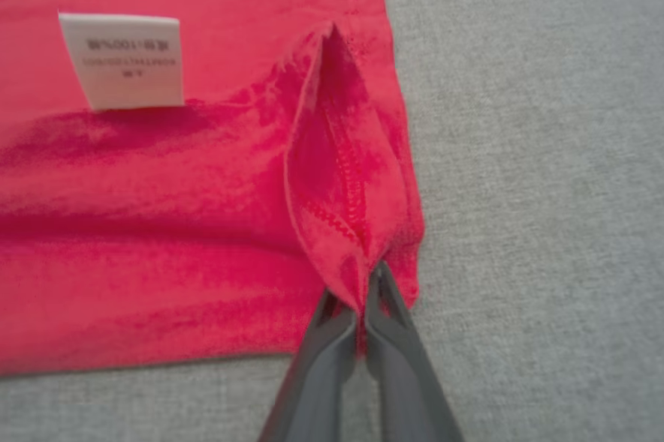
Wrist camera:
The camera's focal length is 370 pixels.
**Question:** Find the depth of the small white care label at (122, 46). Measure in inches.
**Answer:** 4.6 in.

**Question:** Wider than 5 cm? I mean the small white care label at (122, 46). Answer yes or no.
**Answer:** No.

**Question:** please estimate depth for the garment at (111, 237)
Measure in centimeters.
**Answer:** 11.8 cm.

